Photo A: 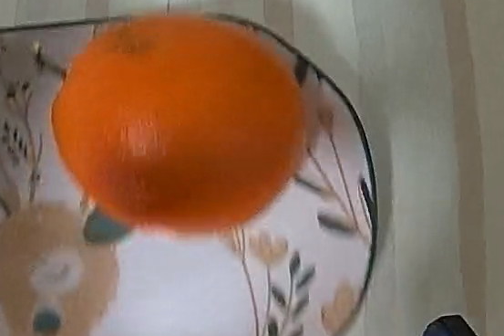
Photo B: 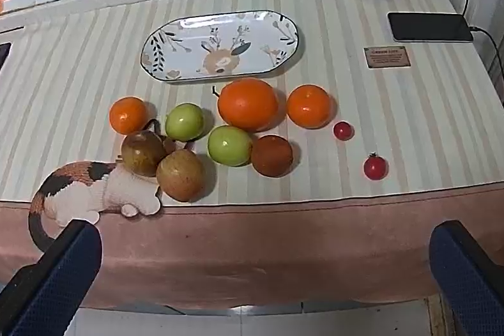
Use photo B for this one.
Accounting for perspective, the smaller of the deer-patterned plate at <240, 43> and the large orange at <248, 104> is the large orange.
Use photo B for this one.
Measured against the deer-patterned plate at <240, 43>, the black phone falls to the right in the image.
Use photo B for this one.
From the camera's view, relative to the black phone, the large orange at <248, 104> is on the left.
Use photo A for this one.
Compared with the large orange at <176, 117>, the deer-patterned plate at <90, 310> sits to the left in the photo.
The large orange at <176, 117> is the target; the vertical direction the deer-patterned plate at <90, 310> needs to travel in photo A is up.
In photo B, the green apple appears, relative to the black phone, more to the left.
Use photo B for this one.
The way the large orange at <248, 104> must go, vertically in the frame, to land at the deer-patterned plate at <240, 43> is up.
